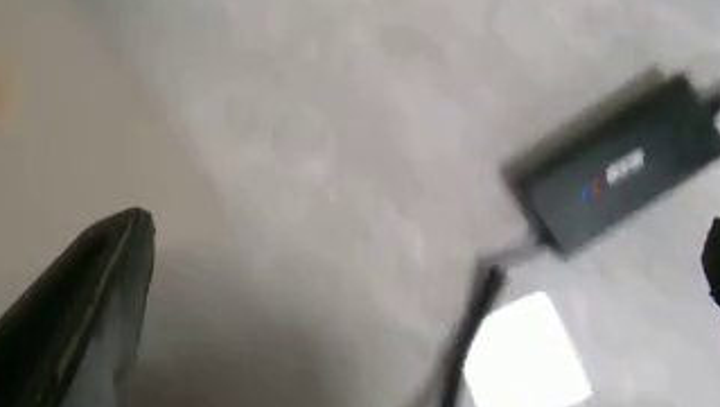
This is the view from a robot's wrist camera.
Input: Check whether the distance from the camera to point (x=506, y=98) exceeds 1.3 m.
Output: No.
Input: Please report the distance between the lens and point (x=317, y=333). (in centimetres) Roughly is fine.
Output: 76 cm.
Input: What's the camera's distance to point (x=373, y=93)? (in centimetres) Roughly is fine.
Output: 76 cm.
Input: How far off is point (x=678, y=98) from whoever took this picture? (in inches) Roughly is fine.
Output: 30 in.
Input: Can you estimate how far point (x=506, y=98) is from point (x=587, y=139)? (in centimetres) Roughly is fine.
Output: 9 cm.
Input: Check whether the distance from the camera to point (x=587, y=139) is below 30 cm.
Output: No.
